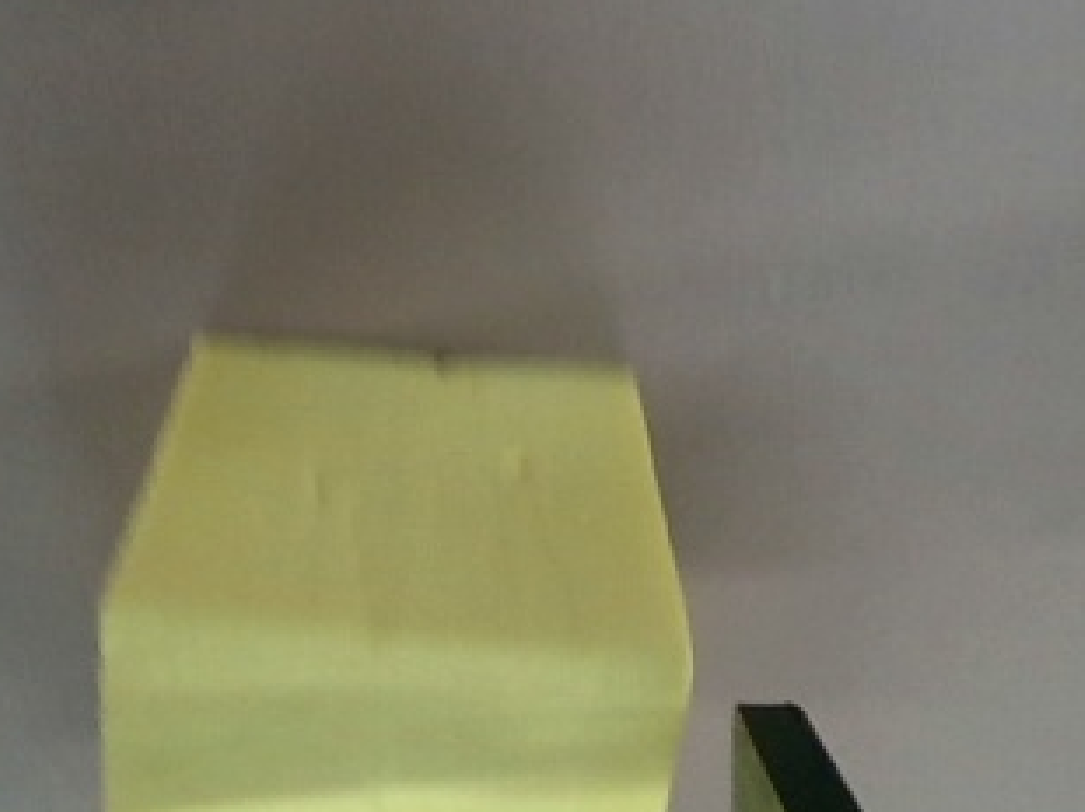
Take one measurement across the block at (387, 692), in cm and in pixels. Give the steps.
True size ≈ 6.1 cm
Endpoints: (102, 672), (685, 713)
Size in pixels = √((685 − 102)² + (713 − 672)²) = 584 px
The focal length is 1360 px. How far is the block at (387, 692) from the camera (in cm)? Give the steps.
Distance = focal length × true size ÷ size in pixels = 1360 × 6.1 ÷ 584 = 14.2 cm
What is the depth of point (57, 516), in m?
0.204
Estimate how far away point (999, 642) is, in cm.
20.9
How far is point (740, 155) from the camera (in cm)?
17.8
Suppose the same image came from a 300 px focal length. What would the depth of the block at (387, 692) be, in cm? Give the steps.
Distance = focal length × true size ÷ size in pixels = 300 × 6.1 ÷ 584 = 3.1 cm
